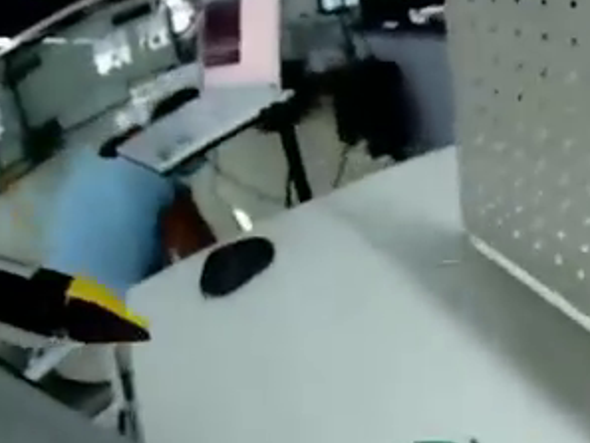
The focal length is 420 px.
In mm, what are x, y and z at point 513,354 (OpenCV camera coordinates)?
(170, 107, 289)

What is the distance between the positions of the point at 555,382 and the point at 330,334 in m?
0.20

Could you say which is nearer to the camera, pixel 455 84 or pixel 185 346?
pixel 455 84

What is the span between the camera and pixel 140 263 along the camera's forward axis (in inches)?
37.50

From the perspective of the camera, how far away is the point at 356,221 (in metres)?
0.53

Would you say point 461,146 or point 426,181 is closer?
point 461,146

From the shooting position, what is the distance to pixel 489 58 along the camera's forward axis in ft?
0.97

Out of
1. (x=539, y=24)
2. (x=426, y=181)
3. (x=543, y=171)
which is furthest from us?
(x=426, y=181)

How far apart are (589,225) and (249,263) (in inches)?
14.17

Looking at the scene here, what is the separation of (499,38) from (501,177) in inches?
4.99

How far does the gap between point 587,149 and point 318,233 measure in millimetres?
346

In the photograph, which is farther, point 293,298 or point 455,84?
point 293,298

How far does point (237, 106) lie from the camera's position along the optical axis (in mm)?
741

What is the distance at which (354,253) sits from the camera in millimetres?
473

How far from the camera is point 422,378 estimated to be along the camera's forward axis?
0.992 feet

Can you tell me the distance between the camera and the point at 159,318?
0.48 metres

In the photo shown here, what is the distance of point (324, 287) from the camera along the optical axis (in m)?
0.44

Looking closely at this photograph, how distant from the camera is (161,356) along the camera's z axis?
42.2cm

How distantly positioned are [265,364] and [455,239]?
0.24 m

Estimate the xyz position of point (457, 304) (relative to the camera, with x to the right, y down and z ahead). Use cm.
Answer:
(14.7, 7.6, 35.7)

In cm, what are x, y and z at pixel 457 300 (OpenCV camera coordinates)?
(14.8, 7.3, 36.0)

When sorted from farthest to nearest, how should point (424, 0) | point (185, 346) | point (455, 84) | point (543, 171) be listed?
1. point (424, 0)
2. point (185, 346)
3. point (455, 84)
4. point (543, 171)
